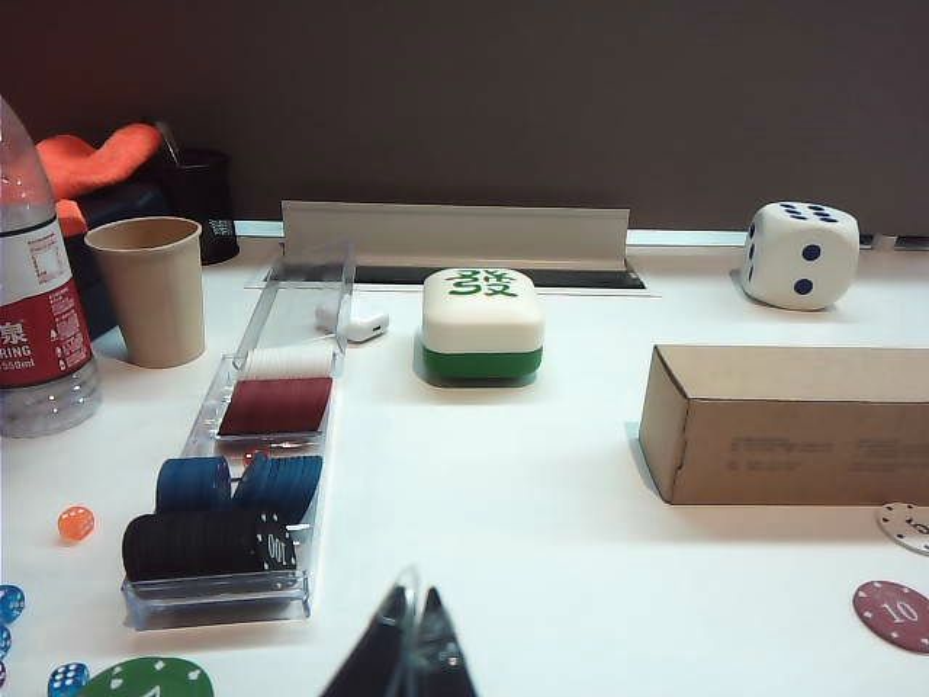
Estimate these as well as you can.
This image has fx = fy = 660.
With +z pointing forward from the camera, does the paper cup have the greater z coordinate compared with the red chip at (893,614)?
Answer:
Yes
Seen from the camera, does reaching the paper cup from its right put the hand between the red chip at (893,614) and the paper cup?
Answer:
Yes
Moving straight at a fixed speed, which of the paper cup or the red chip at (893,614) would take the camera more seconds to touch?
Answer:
The paper cup
